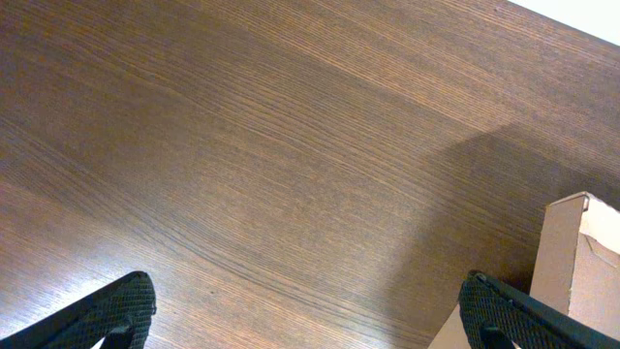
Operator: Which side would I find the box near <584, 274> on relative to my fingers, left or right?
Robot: Right.
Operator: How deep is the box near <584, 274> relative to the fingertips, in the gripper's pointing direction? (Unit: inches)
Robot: The box near <584, 274>: 5.9 inches.
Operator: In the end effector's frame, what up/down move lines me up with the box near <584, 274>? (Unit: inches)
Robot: Go 5.5 inches down.
